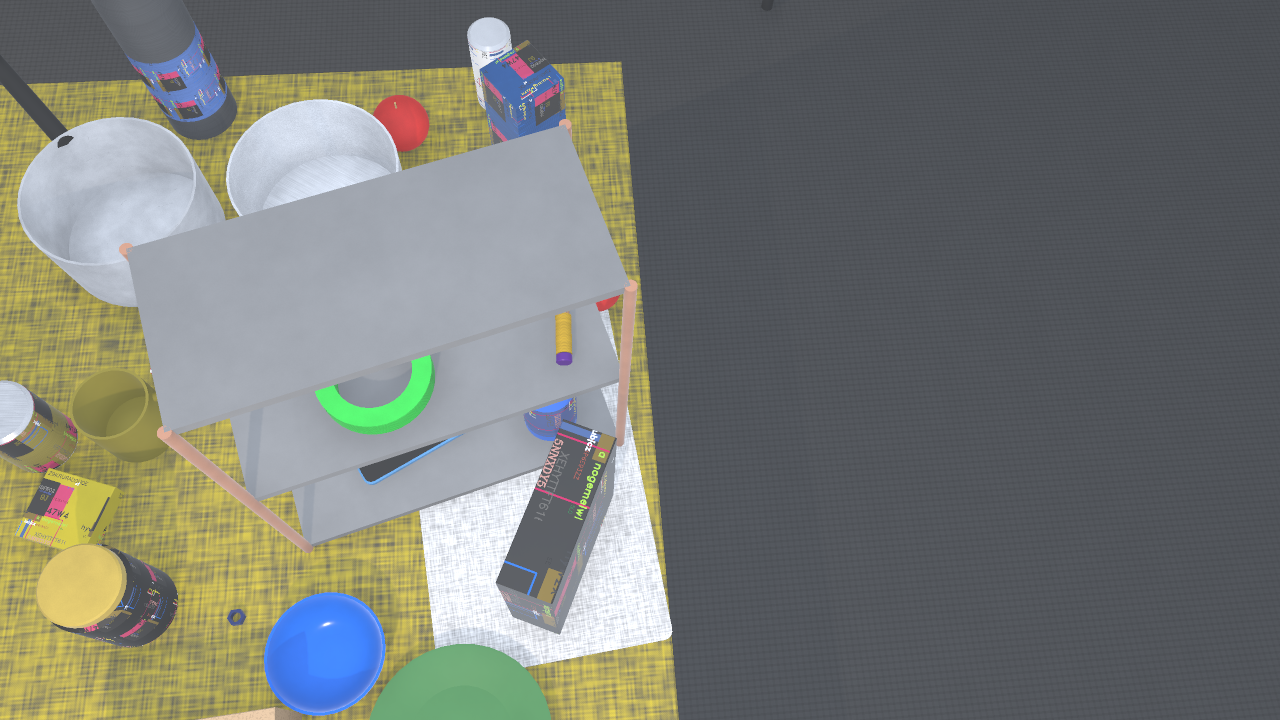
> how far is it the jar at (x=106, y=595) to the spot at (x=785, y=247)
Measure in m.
1.58 meters
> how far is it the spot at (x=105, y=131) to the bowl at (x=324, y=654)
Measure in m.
0.68 meters
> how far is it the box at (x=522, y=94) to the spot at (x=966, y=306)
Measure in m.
1.35 meters
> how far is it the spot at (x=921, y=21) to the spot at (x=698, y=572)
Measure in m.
1.47 meters
